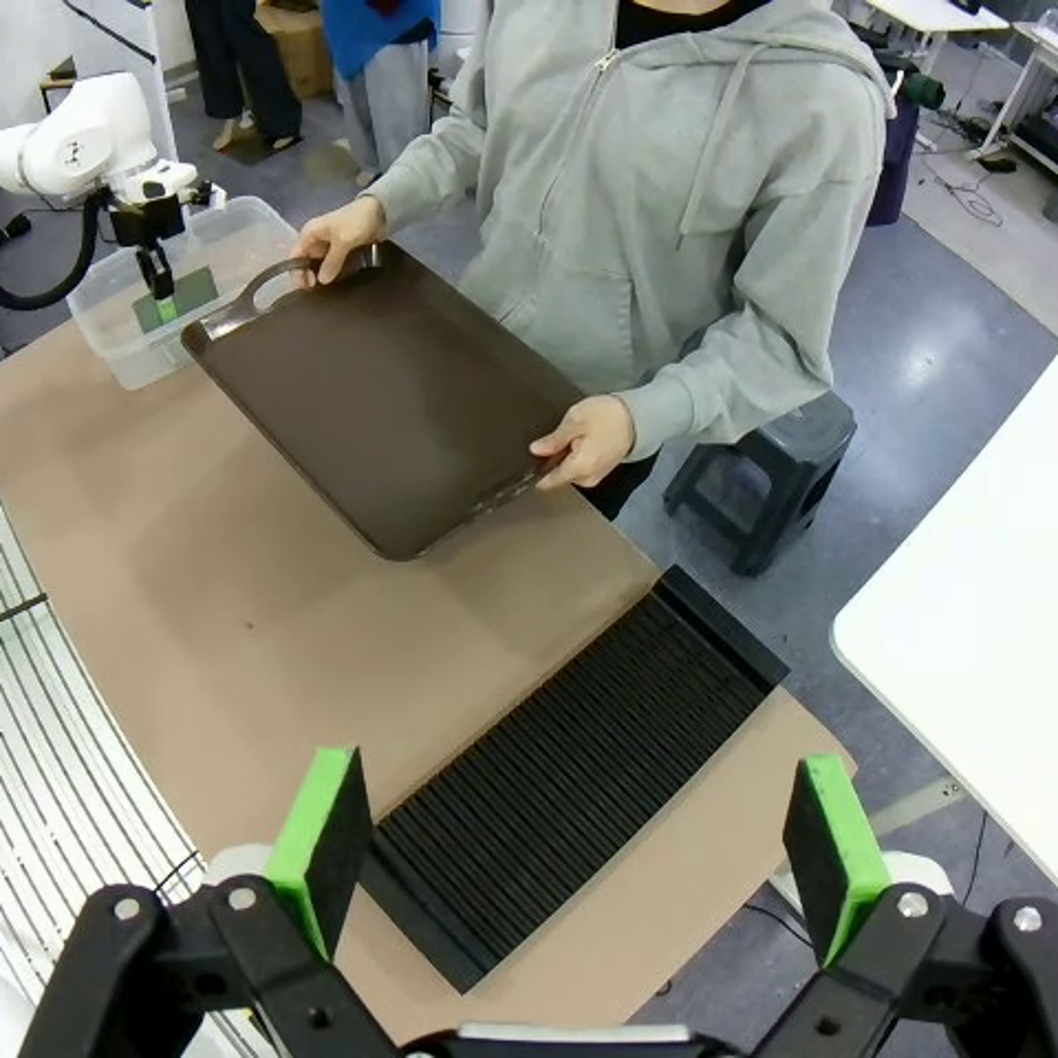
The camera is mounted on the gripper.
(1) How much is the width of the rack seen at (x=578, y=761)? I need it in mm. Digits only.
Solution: 174
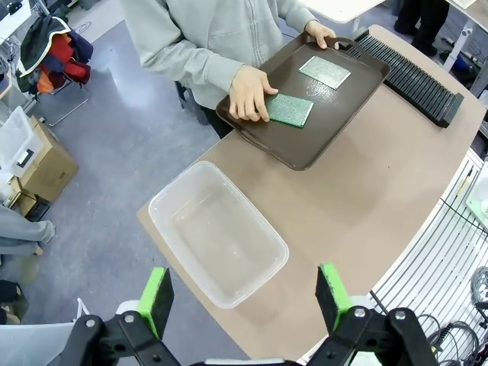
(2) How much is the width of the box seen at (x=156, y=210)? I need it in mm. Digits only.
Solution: 215
